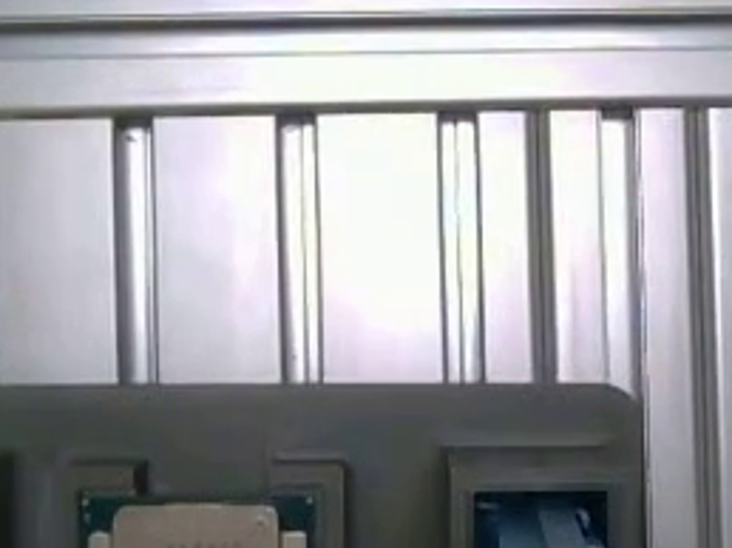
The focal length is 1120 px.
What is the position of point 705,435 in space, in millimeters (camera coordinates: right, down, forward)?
(85, 41, 272)

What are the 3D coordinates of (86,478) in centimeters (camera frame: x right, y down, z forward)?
(-6.3, 4.7, 26.2)

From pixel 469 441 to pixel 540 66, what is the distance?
0.10 metres

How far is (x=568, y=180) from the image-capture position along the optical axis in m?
0.28

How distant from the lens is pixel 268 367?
27.6cm

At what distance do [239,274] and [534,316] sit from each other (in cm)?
7.3

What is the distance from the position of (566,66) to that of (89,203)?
123 millimetres

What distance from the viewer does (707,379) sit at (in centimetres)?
27.3

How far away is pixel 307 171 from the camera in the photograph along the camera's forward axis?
0.28 metres

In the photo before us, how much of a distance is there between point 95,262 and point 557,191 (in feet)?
0.38

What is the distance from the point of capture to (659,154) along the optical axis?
27.7 centimetres

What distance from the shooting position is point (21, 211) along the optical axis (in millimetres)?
282

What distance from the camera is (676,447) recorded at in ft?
0.89

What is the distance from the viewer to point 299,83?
11.04 inches

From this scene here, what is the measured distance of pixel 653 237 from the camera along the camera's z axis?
0.905ft

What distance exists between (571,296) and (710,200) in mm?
43

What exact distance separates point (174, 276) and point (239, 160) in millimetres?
33

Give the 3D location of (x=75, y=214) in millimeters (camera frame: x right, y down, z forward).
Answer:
(-70, -14, 281)
